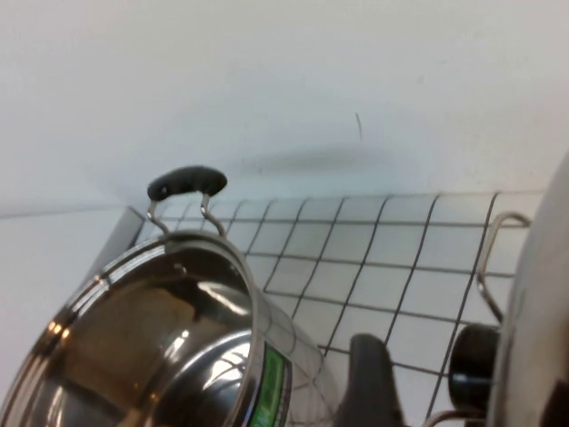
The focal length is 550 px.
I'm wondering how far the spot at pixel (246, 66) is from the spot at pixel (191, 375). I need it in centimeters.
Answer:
roughly 27.3 cm
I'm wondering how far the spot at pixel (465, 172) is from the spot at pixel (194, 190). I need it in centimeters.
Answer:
roughly 21.9 cm
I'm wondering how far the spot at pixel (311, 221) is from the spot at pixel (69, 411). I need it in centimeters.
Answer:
roughly 27.4 cm
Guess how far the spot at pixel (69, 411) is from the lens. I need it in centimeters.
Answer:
Depth: 43.9 cm.
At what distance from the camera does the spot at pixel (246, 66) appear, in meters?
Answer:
0.446 m, roughly.
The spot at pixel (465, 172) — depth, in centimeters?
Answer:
Looks like 45.2 cm.
